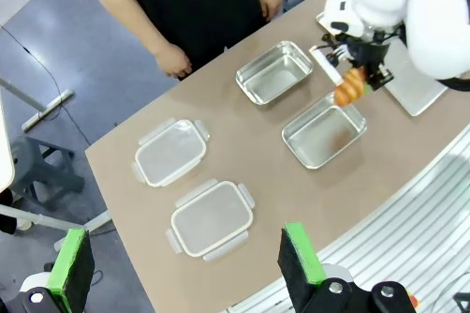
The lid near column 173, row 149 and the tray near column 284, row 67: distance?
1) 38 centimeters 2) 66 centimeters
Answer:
1)
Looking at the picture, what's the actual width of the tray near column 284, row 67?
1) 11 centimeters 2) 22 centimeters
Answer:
1)
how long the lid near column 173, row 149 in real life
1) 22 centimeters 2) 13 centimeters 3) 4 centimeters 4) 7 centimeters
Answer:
1)
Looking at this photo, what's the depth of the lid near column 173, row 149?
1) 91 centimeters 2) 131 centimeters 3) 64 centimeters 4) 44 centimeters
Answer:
1)
